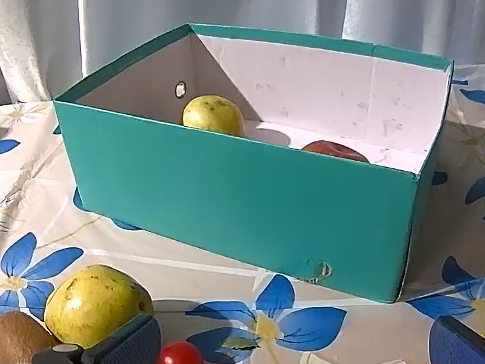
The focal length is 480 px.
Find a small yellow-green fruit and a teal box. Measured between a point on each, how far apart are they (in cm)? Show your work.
Small yellow-green fruit: pixel (211, 115), depth ~ 43.6 cm
Teal box: pixel (249, 187), depth ~ 30.5 cm
Difference in the image plane ~ 8.8 cm
Depth difference = 43.6 - 30.5 = 13.1 cm
Total distance = sqrt(difference in the image plane**2 + depth difference**2) = sqrt(8.8**2 + 13.1**2) = 15.8 cm
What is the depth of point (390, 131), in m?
0.472
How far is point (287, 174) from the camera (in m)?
0.286
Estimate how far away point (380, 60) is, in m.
0.433
